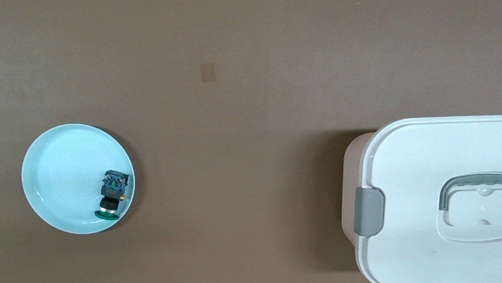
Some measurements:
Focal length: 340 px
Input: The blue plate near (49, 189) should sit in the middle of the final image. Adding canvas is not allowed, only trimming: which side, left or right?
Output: Right.
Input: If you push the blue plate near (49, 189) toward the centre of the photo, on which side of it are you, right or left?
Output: Left.
